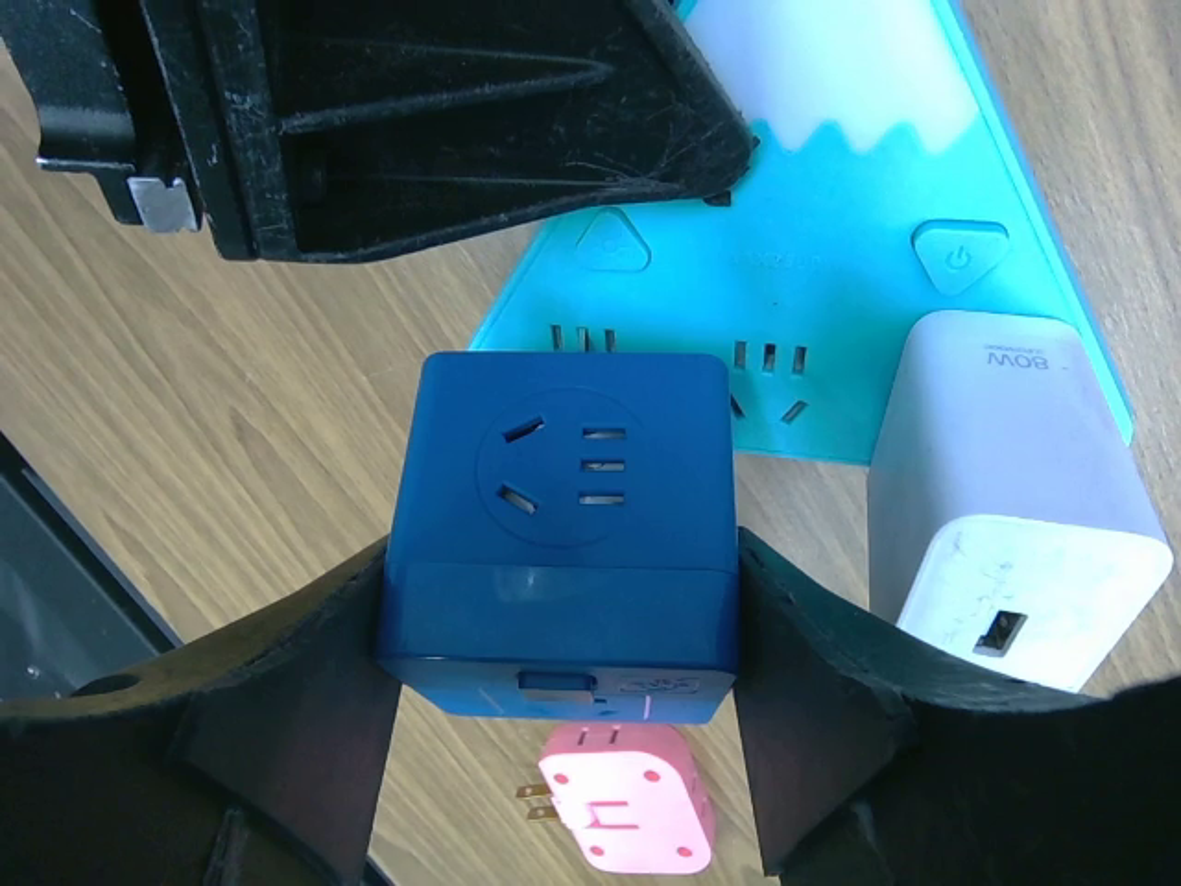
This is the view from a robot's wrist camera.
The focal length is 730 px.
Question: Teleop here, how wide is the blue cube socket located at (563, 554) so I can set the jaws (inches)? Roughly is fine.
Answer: 2 in or so.

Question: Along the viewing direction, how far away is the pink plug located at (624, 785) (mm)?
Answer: Roughly 264 mm from the viewpoint.

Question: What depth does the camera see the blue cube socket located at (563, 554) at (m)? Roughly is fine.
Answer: The camera is 0.12 m from the blue cube socket located at (563, 554).

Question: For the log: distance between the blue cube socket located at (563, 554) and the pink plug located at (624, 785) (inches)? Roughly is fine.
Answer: approx 7 in

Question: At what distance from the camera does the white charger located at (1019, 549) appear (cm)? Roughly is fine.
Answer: Its depth is about 11 cm.

